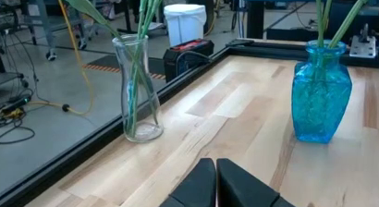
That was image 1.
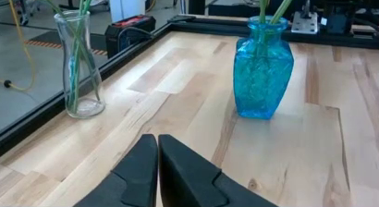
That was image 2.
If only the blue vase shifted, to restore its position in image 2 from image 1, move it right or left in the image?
left
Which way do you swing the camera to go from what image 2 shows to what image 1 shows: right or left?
left
